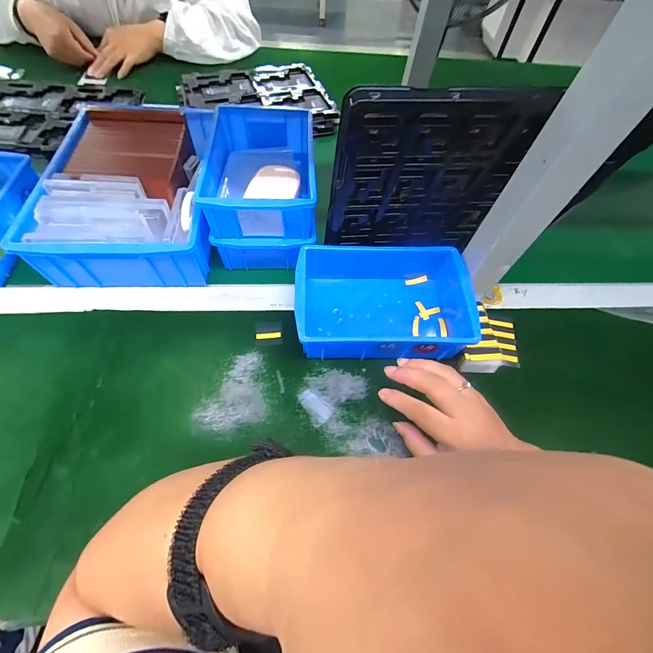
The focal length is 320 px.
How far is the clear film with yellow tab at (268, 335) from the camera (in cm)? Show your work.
Endpoints: (254, 333), (282, 333)
Physical span ≈ 3.4 cm
Apparent span = 282 − 254 = 28 px
Distance from the camera = focal length × physical span ÷ apparent span = 320 × 3.4 ÷ 28 = 38.9 cm
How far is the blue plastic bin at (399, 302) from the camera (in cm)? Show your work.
Endpoints: (294, 302), (477, 302)
Physical span ≈ 22.5 cm
Apparent span = 477 − 294 = 183 px
Distance from the camera = focal length × physical span ÷ apparent span = 320 × 22.5 ÷ 183 = 39.3 cm
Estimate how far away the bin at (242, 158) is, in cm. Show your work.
Endpoints: (255, 107), (255, 237)
Physical span ≈ 17.0 cm
Apparent span = 237 − 107 = 130 px
Distance from the camera = focal length × physical span ÷ apparent span = 320 × 17.0 ÷ 130 = 41.8 cm
